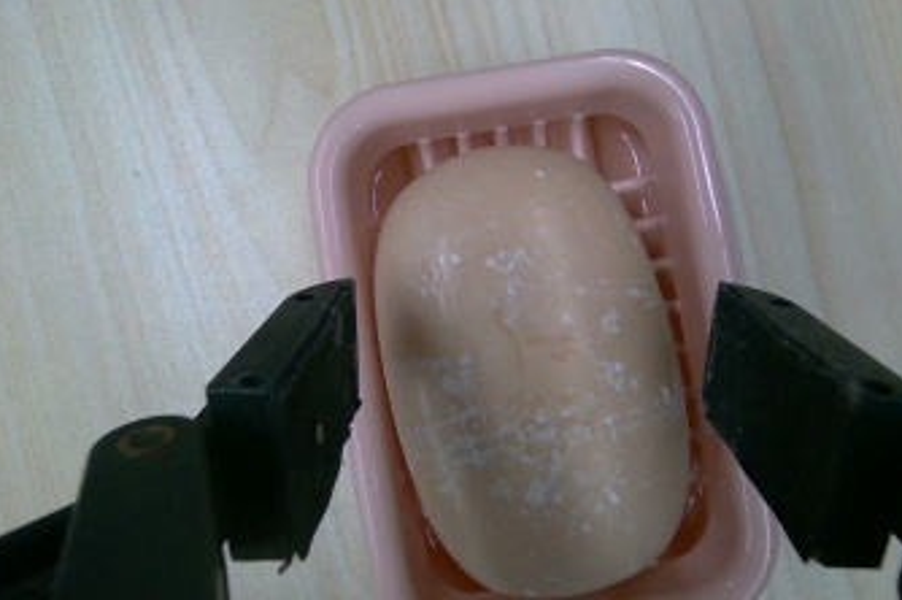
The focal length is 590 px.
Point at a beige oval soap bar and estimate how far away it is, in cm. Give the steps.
Location: (533, 377)
Edges: (392, 400), (670, 342)
Size in the image = √((670 - 392)² + (400 - 342)²) = 284 px
Physical size ≈ 5.6 cm
Depth = focal length · physical size / size in the image = 590 · 5.6 / 284 = 11.6 cm
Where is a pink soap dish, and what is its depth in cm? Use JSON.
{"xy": [603, 106], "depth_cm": 12.6}
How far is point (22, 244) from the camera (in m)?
0.154
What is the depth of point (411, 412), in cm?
11.4
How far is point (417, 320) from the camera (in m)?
0.113
